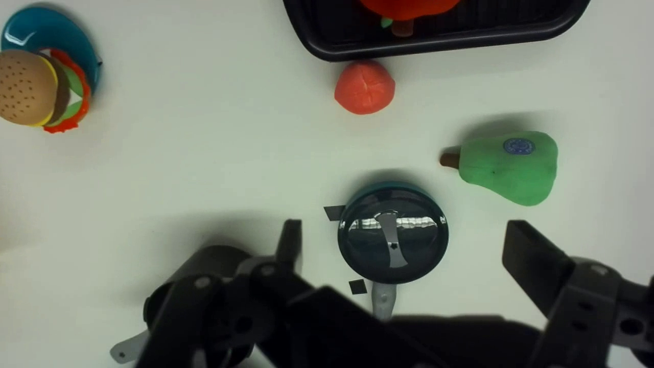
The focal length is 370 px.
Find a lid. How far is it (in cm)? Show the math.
Position in the image: (416, 255)
Edges: (355, 197), (429, 271)
Size in the image = sqrt((429 - 355)^2 + (271 - 197)^2) = 105 px
Physical size: about 11.4 cm
Distance from the camera = focal length * physical size / size in the image = 370 * 11.4 / 105 = 40.2 cm
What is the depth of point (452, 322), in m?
0.095
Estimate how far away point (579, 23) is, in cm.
32.4
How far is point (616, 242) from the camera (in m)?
0.399
